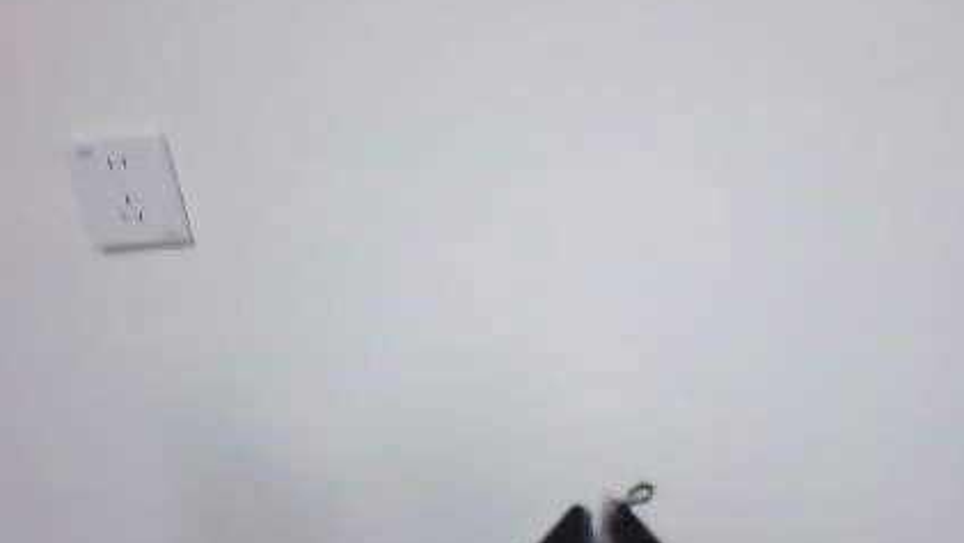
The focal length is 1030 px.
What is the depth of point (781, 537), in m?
0.83
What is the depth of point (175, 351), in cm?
85.0
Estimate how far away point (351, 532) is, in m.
0.89
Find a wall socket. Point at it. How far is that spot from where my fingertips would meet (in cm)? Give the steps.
Where the fingertips would meet: at (601, 530), depth ≈ 13.4 cm
Wall socket: at (129, 186), depth ≈ 80.2 cm
Forward = object depth − fingertip depth = 80.2 − 13.4 = 66.8 cm
Right of the fingertips ≈ -36.5 cm
Down from the fingertips ≈ -13.8 cm
Distance = √(forward² + right² + down²) = √(66.8² + (-36.5)² + (-13.8)²) = 77.4 cm
